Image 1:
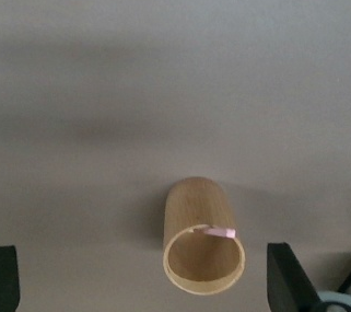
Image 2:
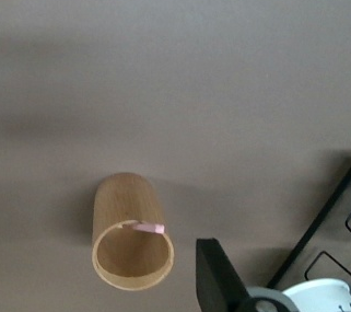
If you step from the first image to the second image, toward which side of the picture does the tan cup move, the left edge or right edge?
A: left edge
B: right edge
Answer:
A
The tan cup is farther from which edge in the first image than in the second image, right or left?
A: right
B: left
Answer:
B
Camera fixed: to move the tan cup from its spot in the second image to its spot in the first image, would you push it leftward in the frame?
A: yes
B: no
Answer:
B
